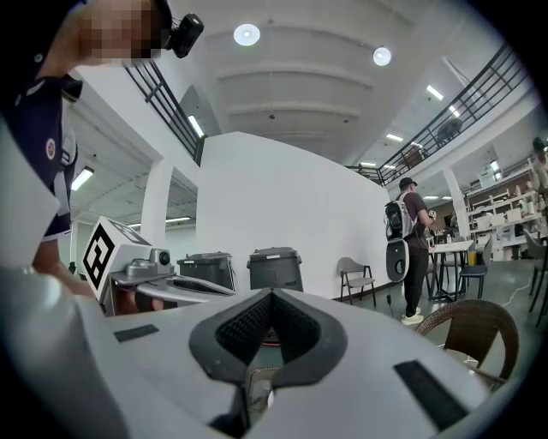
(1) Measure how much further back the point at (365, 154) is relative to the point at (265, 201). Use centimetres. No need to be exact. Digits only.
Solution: 326
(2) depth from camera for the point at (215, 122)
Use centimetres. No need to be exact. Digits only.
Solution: 305
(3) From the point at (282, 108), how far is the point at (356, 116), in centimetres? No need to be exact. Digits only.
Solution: 311
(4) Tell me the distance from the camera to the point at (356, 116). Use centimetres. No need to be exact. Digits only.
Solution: 390
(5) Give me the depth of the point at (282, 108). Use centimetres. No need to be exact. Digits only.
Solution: 378
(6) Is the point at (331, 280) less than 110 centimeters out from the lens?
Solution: Nope
